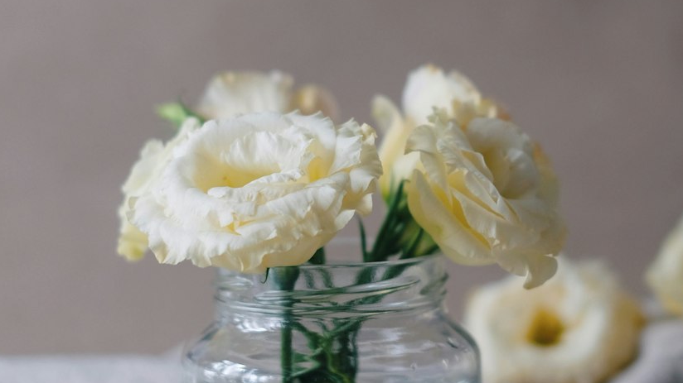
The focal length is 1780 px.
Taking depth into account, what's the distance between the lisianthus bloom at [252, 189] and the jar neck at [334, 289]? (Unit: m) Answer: 0.052
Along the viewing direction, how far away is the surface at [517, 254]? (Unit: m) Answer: 0.471
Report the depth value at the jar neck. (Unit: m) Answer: 0.480
